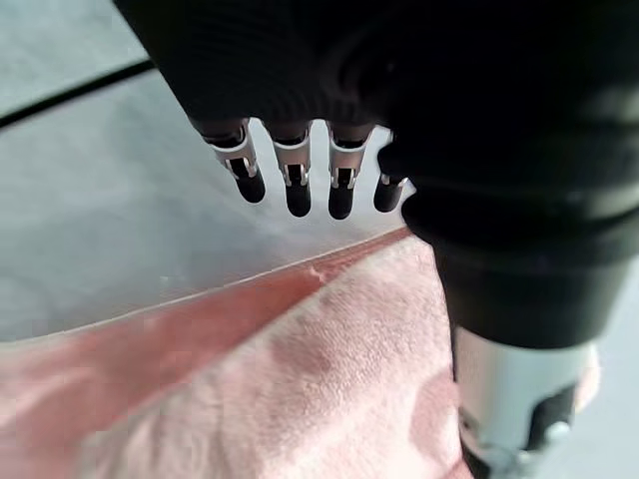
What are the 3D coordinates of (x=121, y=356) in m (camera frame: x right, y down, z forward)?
(-0.127, 0.060, 0.197)

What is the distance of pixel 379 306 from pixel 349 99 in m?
0.130

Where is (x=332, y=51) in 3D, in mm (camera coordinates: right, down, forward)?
(1, -35, 54)

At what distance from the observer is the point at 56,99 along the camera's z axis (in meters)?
0.171

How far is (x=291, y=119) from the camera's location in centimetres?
7.8

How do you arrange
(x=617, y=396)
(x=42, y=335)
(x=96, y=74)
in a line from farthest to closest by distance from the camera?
(x=617, y=396), (x=42, y=335), (x=96, y=74)

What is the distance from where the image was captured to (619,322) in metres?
0.284

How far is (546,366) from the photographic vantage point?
67mm

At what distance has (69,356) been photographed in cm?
19.5

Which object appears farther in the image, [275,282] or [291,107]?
[275,282]

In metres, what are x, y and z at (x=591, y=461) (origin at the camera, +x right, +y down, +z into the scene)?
(0.283, 0.216, 0.336)

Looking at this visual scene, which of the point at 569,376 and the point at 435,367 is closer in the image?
the point at 569,376

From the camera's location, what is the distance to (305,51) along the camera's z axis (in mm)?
56

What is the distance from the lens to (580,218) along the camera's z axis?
0.170 ft

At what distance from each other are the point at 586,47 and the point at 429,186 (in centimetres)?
2.9

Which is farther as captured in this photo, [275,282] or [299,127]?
[275,282]

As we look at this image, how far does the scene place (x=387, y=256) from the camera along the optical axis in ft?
0.595

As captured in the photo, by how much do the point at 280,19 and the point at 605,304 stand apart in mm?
77

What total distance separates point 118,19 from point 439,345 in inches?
9.69

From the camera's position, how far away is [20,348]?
203 millimetres

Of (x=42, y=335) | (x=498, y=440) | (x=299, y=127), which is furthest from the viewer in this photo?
(x=42, y=335)

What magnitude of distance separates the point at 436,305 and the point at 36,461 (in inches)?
10.02
